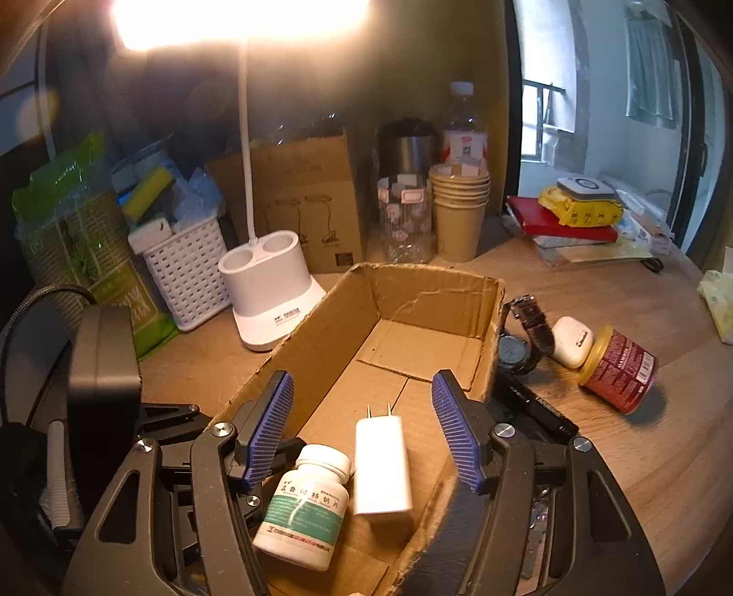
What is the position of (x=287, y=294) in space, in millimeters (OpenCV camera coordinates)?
(-79, -6, 298)

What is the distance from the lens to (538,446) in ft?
0.224

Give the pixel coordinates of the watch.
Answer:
[525, 334]

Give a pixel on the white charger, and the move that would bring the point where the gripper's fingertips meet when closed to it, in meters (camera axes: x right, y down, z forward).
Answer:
[382, 463], offset (0.010, 0.048, 0.000)

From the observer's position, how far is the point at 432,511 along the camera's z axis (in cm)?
8.9

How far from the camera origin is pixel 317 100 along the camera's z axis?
30.5cm

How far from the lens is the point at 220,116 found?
0.313 meters

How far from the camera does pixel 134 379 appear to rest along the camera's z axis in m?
0.067

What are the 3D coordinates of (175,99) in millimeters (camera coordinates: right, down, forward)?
(-293, -315, 288)

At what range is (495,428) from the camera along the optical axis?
0.243 ft

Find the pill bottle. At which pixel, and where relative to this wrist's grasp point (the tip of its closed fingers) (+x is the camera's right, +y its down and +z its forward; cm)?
[304,504], offset (-3.0, 6.9, -1.4)

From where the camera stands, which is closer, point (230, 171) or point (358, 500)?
point (358, 500)

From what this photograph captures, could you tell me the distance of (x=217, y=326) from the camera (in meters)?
0.302

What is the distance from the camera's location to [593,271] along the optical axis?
0.291 meters

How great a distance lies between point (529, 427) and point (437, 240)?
9.93 inches

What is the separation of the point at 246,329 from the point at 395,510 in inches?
8.94

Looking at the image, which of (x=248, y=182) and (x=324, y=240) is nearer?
(x=248, y=182)

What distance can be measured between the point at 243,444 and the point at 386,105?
1.388 ft

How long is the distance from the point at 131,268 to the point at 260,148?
18.9cm

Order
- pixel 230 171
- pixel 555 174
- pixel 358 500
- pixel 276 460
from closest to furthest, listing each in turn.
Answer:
pixel 358 500
pixel 276 460
pixel 230 171
pixel 555 174
